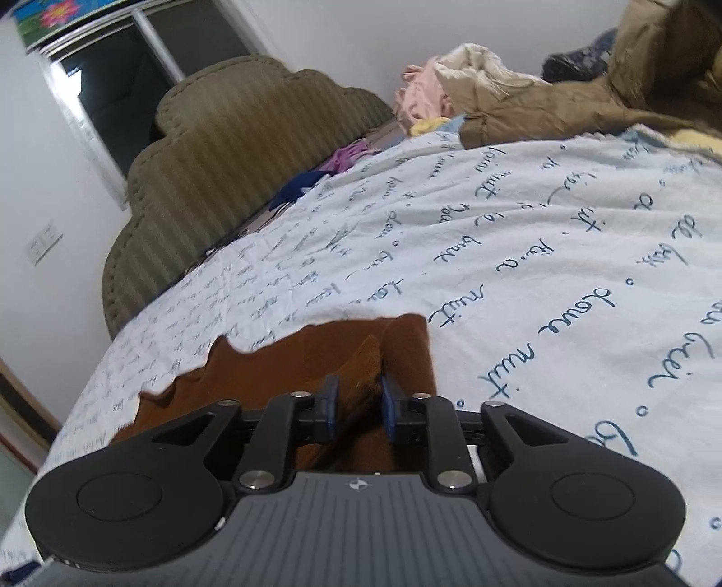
Which is closest to the camera between pixel (555,495) and pixel (420,346)?
Pixel (555,495).

If you measured straight from pixel (422,107) to pixel (555,495) with a ruler, what would you get?
About 99.2 cm.

Can you estimate how far pixel (420,346) is from pixel (126,254)?
About 133.3 cm.

Depth to pixel (519,110), please.
About 34.7 cm.

Give the depth of pixel (383,156) relative to the camera.
About 60.7 cm.

Identify the one closer to the camera: pixel (422,107) or pixel (126,254).
Pixel (422,107).

Measure how far pixel (519,110) and pixel (137,76) are from each other.
About 172.6 cm.

